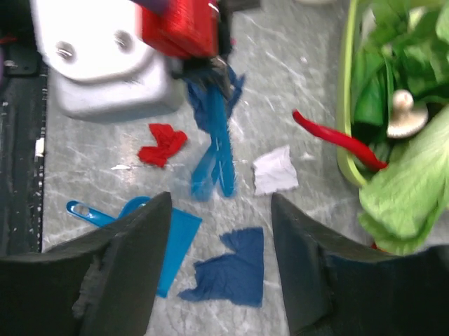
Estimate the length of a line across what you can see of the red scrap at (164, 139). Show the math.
Real size ≈ 6.8 cm
Edge pixels: (155, 164), (170, 125)
Apparent size = √((170 − 155)² + (164 − 125)²) = 42 px
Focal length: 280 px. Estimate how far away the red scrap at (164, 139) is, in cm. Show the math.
Distance from the camera = focal length × real size / apparent size = 280 × 6.8 / 42 = 45.3 cm
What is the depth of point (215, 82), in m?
0.22
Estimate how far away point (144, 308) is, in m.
0.11
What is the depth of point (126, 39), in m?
0.09
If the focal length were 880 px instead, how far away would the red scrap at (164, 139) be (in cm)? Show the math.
Distance from the camera = focal length × real size / apparent size = 880 × 6.8 / 42 = 142.5 cm
